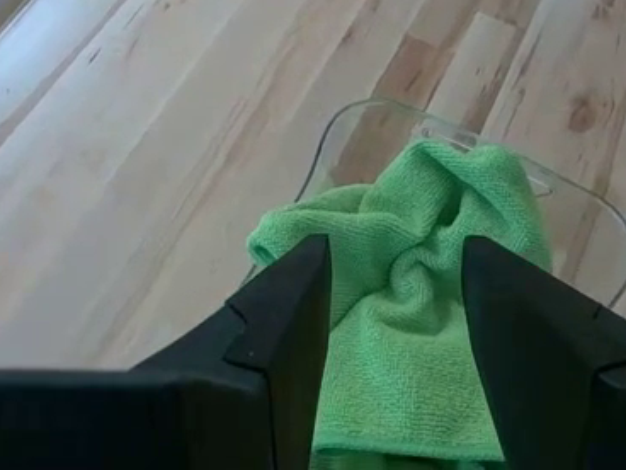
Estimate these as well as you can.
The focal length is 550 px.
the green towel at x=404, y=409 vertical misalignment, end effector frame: 4.6 inches down
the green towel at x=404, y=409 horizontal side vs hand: Right
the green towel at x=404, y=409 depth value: 9.0 inches
